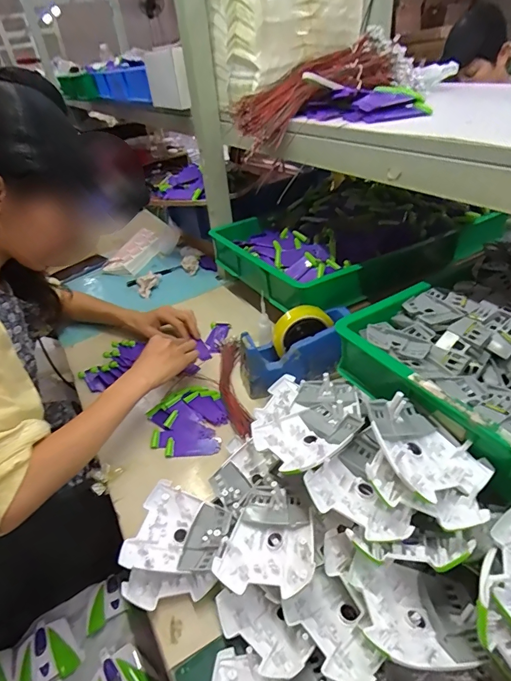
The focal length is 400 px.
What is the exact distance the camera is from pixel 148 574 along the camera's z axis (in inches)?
16.66

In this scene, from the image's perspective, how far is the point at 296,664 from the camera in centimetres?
34.3

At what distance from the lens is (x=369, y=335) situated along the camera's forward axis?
49.4cm

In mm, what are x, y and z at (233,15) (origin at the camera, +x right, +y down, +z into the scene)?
(-36, -514, 649)

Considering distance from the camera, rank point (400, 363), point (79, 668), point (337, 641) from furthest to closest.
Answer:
point (79, 668) > point (400, 363) > point (337, 641)

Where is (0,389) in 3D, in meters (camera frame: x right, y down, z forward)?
(-0.313, 0.061, 0.480)

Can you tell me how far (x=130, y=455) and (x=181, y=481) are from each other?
99mm

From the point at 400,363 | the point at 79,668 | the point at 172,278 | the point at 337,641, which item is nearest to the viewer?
the point at 337,641

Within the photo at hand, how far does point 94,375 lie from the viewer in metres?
0.735

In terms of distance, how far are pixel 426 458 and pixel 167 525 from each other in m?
0.298

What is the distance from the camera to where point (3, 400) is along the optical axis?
1.540 ft

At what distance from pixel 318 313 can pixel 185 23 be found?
0.558 m

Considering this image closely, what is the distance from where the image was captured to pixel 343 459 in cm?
43.3

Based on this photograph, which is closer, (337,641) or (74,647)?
(337,641)

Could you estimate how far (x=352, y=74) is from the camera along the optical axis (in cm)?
67.7

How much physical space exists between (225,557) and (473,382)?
0.321 meters

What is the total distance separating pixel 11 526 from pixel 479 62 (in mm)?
1616

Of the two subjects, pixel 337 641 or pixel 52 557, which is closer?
pixel 337 641

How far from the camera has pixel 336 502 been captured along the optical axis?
1.257 ft

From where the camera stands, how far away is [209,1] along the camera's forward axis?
0.692 metres

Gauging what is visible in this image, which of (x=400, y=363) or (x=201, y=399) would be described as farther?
(x=201, y=399)

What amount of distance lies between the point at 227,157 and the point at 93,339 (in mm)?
640

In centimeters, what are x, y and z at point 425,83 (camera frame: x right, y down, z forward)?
(28.3, -42.8, 69.0)
